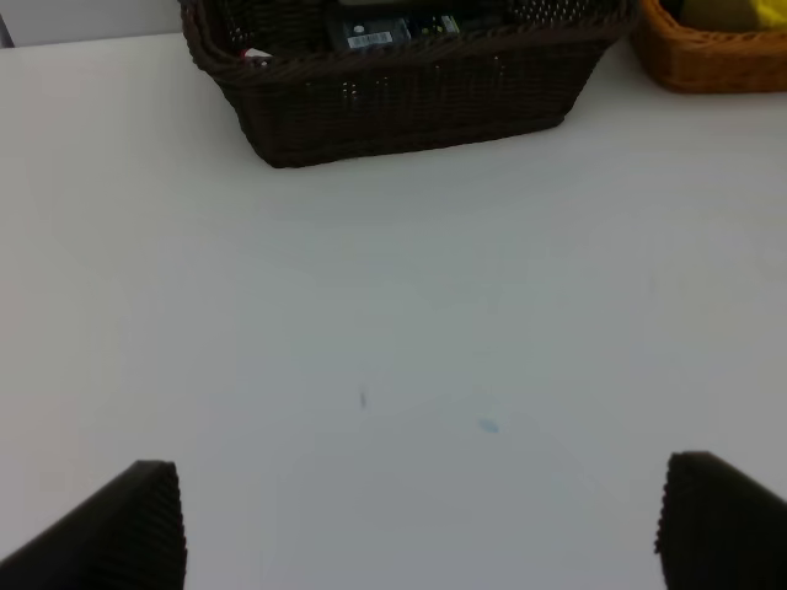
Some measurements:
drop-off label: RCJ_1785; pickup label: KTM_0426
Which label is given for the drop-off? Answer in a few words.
RCJ_1785
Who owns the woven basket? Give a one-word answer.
Unknown
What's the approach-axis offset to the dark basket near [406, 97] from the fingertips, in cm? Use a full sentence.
Measured along the approach axis, the fingertips are short of the dark basket near [406, 97] by 41.5 cm.
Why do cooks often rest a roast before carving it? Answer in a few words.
To keep it juicy
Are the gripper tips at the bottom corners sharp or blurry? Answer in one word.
Blurry
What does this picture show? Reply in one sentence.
A mostly empty white tabletop with a dark woven basket holding some items at the top, part of a lighter brown basket at the top right, and two black gripper tips at the bottom corners.
